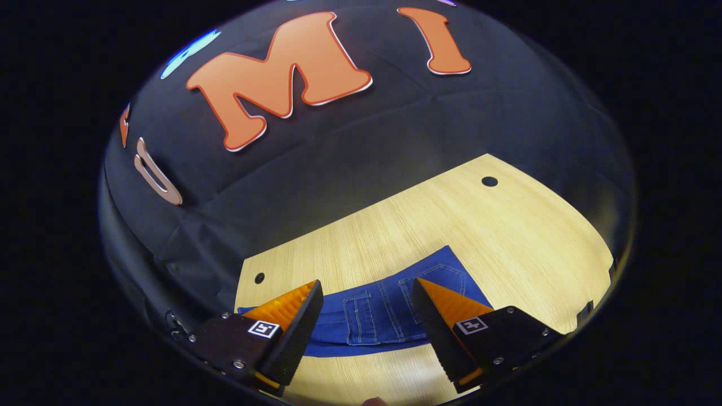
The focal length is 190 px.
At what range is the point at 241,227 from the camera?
0.508m

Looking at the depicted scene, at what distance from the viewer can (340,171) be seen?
1.490ft

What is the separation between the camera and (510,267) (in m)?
0.253

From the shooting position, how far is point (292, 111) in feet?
1.000

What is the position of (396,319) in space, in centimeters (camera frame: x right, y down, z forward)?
(6.1, 22.6, 26.0)

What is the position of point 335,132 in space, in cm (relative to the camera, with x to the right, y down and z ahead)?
(-5.9, -19.1, 37.0)

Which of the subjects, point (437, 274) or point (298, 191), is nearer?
point (437, 274)

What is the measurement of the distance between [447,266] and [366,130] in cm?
37.7

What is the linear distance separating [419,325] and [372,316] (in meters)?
0.091

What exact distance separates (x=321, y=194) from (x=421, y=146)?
12.43 inches

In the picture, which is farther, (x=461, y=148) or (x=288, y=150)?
(x=461, y=148)

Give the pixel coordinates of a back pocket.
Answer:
(435,277)

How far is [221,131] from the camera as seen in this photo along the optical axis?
0.907 ft

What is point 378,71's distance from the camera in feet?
0.908

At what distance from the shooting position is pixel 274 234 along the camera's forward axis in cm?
56.8

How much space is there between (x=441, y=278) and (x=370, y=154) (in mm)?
361

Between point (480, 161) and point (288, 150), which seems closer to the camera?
point (288, 150)

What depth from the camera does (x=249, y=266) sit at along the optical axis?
596 millimetres

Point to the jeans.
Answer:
[389, 313]
